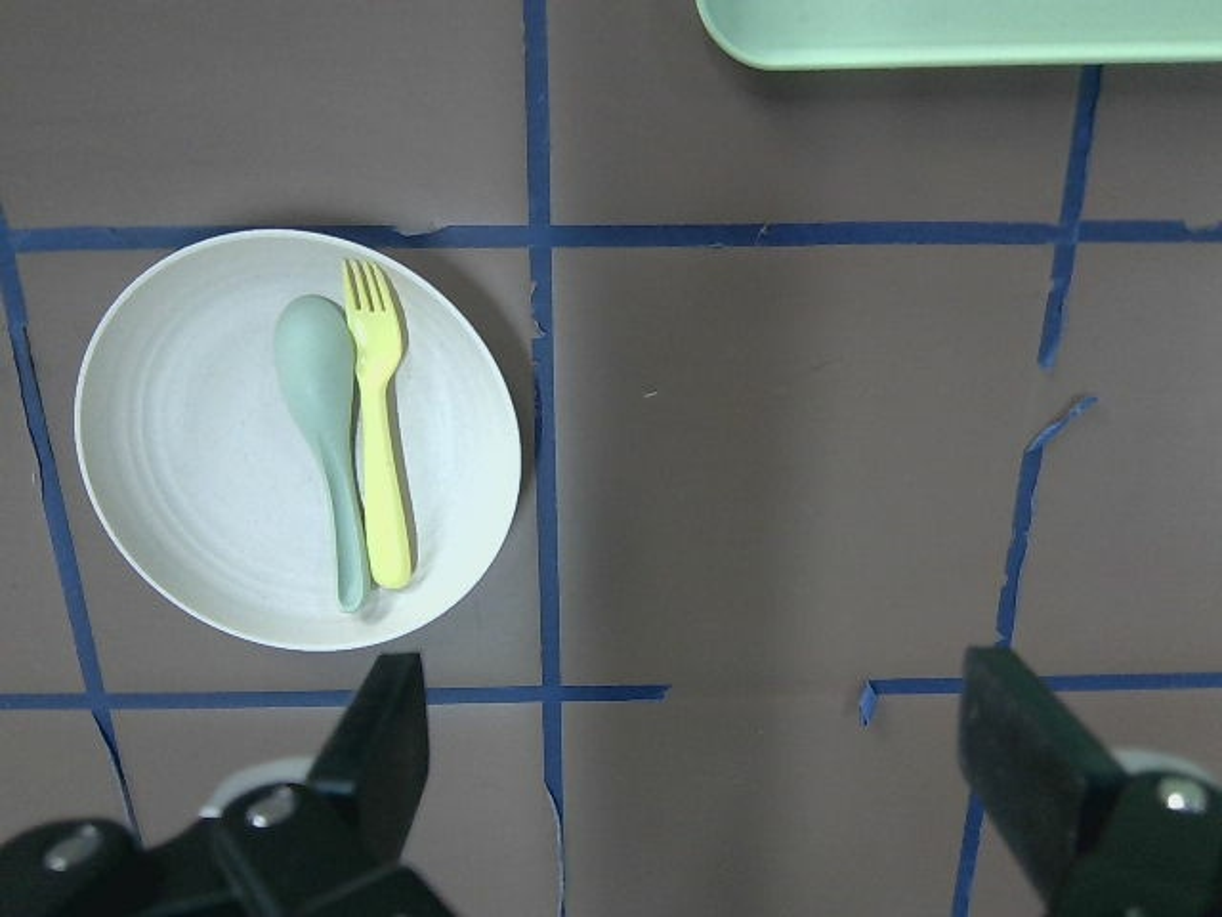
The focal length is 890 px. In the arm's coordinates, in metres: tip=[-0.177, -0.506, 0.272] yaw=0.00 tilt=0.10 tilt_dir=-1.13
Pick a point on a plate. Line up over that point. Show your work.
Plate: at (205, 488)
Where the gripper would land: (637, 366)
Offset right in the picture ~ -0.211 m
Offset up in the picture ~ -0.054 m
Picture right, in the arm's axes = (cos(yaw), sin(yaw)) = (cos(0.00), sin(0.00)) = (1.000, 0.000)
Picture up, in the arm's axes = (-sin(yaw), cos(yaw)) = (0.000, 1.000)
Move = offset right * picture right + offset up * picture up = -0.211 * (1.000, 0.000) + (-0.054) * (0.000, 1.000) = (-0.211, -0.054) m
New position = tip + move = (-0.177, -0.506) + (-0.211, -0.054) = (-0.388, -0.560) m
Distance to move = sqrt((-0.211)**2 + (-0.054)**2) = 0.218 m
Lined up before the move (within 0.02 m)? 0.218 >= 0.02, so no
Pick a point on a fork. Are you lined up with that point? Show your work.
Fork: at (371, 310)
Where the gripper would land: (637, 366)
Offset right in the picture ~ -0.118 m
Offset up in the picture ~ 0.031 m
Picture right, in the arm's axes = (cos(yaw), sin(yaw)) = (cos(0.00), sin(0.00)) = (1.000, 0.000)
Picture up, in the arm's axes = (-sin(yaw), cos(yaw)) = (0.000, 1.000)
Move = offset right * picture right + offset up * picture up = -0.118 * (1.000, 0.000) + 0.031 * (0.000, 1.000) = (-0.118, 0.031) m
New position = tip + move = (-0.177, -0.506) + (-0.118, 0.031) = (-0.295, -0.475) m
Distance to move = sqrt((-0.118)**2 + 0.031**2) = 0.122 m
Lined up (within 0.02 m)? 0.122 >= 0.02, so no
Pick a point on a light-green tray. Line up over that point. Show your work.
Light-green tray: at (766, 33)
Where the gripper would land: (637, 366)
Offset right in the picture ~ 0.057 m
Offset up in the picture ~ 0.142 m
Picture right, in the arm's axes = (cos(yaw), sin(yaw)) = (cos(0.00), sin(0.00)) = (1.000, 0.000)
Picture up, in the arm's axes = (-sin(yaw), cos(yaw)) = (0.000, 1.000)
Move = offset right * picture right + offset up * picture up = 0.057 * (1.000, 0.000) + 0.142 * (0.000, 1.000) = (0.057, 0.142) m
New position = tip + move = (-0.177, -0.506) + (0.057, 0.142) = (-0.120, -0.364) m
Distance to move = sqrt(0.057**2 + 0.142**2) = 0.153 m
Lined up before the move (within 0.02 m)? 0.153 >= 0.02, so no
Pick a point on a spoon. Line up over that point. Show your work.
Spoon: at (316, 358)
Where the gripper would land: (637, 366)
Offset right in the picture ~ -0.146 m
Offset up in the picture ~ 0.010 m
Picture right, in the arm's axes = (cos(yaw), sin(yaw)) = (cos(0.00), sin(0.00)) = (1.000, 0.000)
Picture up, in the arm's axes = (-sin(yaw), cos(yaw)) = (0.000, 1.000)
Move = offset right * picture right + offset up * picture up = -0.146 * (1.000, 0.000) + 0.010 * (0.000, 1.000) = (-0.146, 0.010) m
New position = tip + move = (-0.177, -0.506) + (-0.146, 0.010) = (-0.323, -0.496) m
Distance to move = sqrt((-0.146)**2 + 0.010**2) = 0.146 m
Lined up before the move (within 0.02 m)? 0.146 >= 0.02, so no
